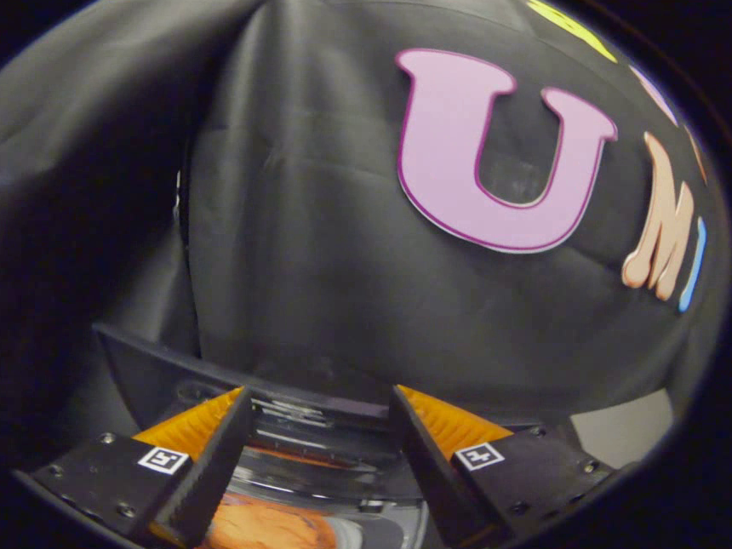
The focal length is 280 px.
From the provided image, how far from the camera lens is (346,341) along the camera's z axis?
410 mm

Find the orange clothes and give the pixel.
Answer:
[265,536]

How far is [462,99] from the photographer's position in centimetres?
26.1

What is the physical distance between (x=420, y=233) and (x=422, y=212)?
3.2cm

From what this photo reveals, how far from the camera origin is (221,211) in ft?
0.99

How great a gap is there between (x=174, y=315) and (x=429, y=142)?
0.42m

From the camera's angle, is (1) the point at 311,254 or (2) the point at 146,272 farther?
(1) the point at 311,254

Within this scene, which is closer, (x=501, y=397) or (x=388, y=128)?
(x=388, y=128)

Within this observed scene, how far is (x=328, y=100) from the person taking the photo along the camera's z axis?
28.9cm

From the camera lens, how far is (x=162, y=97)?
0.16 meters

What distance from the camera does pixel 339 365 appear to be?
41.6 cm

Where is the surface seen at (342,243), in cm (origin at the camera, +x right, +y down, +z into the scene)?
(-3.0, -4.7, 36.6)

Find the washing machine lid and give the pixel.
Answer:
(322, 473)

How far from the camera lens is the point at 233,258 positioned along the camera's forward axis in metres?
0.34

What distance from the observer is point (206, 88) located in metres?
0.22

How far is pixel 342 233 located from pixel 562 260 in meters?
0.32

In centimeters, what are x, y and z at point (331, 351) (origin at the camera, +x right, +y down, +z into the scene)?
(-5.1, 13.7, 41.4)

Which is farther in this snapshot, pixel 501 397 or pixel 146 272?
pixel 501 397

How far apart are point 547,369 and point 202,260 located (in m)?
0.59
